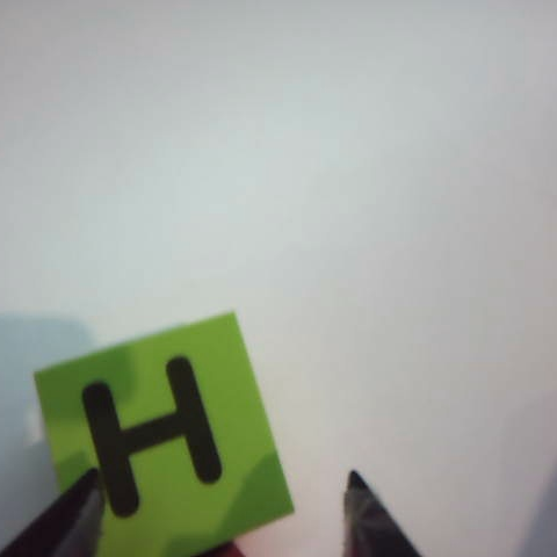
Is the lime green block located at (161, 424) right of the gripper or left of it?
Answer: Left
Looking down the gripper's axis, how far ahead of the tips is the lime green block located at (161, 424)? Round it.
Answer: Approximately 3 centimetres
